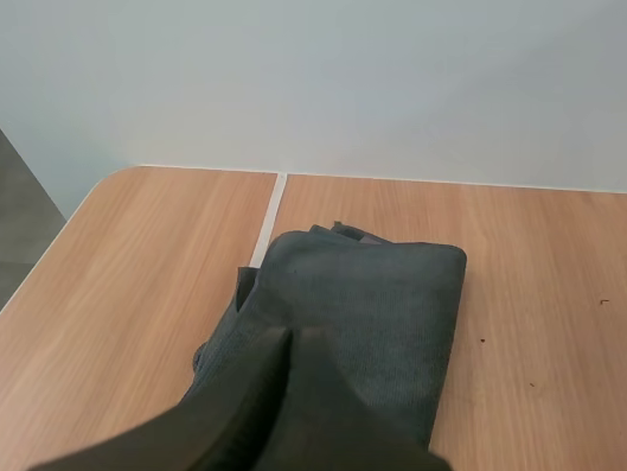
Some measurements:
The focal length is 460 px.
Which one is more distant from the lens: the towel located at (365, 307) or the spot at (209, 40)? spot at (209, 40)
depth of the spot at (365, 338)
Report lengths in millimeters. 349
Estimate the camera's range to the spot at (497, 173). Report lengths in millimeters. 485
